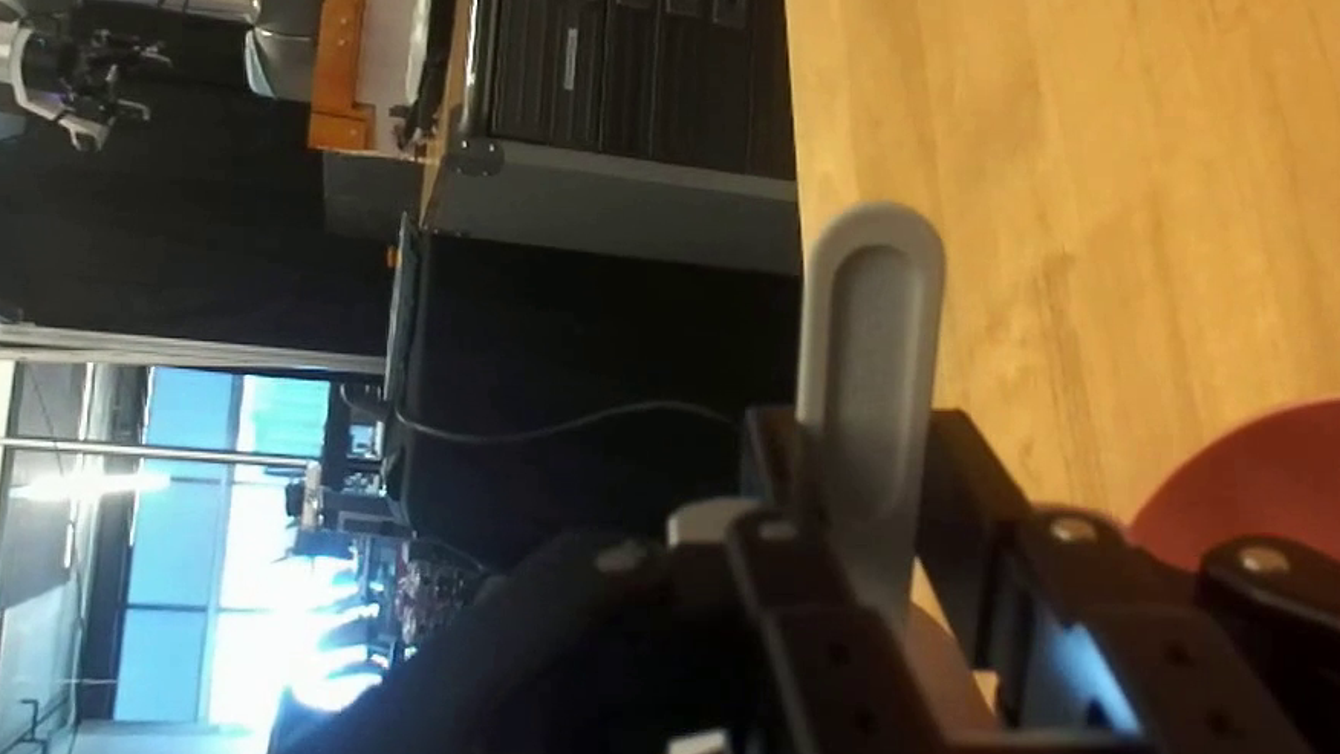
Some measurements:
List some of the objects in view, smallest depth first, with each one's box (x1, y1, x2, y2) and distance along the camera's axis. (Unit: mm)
- fluorescent light fixture: [11, 471, 171, 502]; 4769 mm
- window: [116, 369, 361, 728]; 5135 mm

